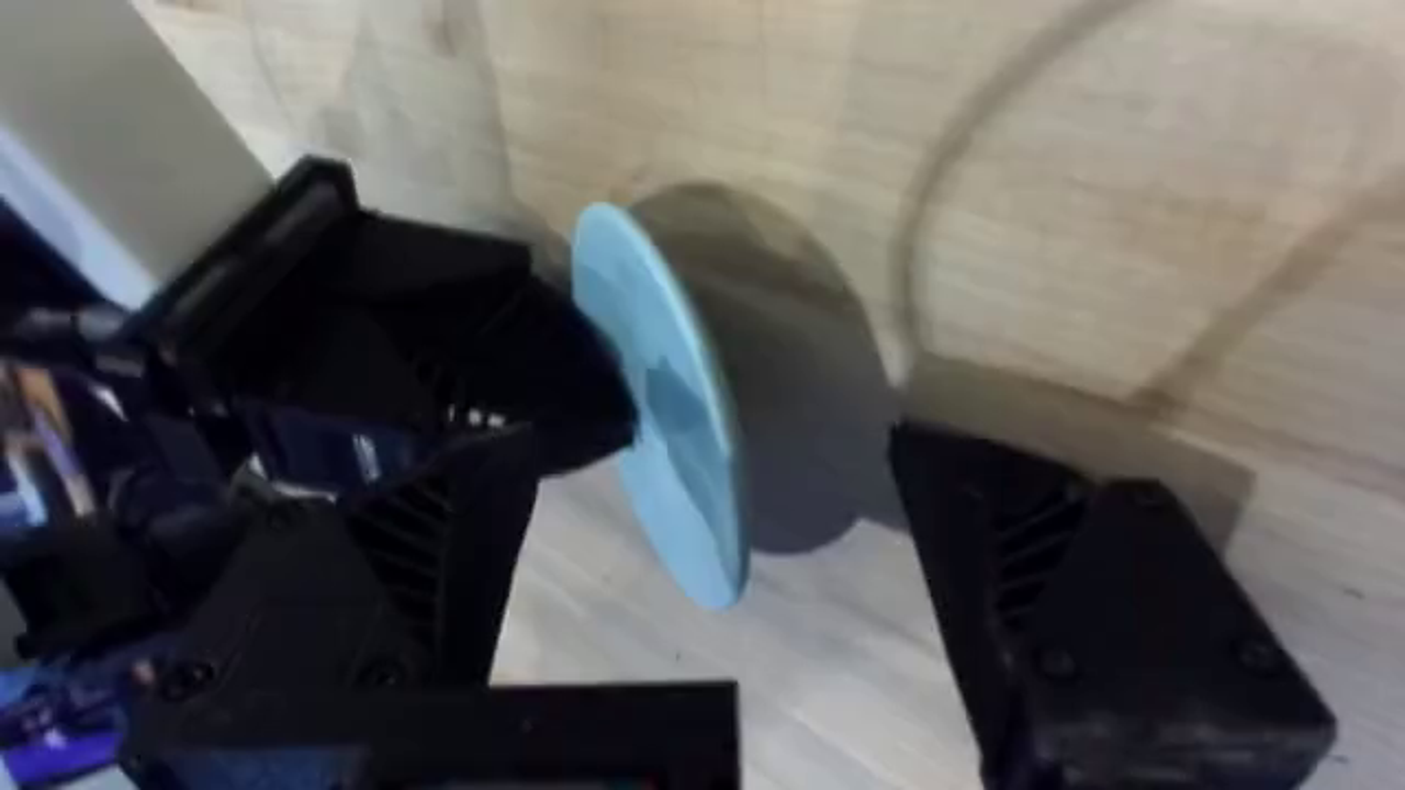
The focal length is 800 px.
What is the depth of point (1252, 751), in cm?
9.9
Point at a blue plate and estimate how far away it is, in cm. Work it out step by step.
Pixel: (675, 352)
Edge pixels: (614, 206), (721, 607)
Apparent span = √((721 − 614)² + (607 − 206)²) = 415 px
True span ≈ 10.9 cm
Distance from the camera = focal length × true span ÷ apparent span = 800 × 10.9 ÷ 415 = 21.0 cm
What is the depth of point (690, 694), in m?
0.100
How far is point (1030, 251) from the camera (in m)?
0.170
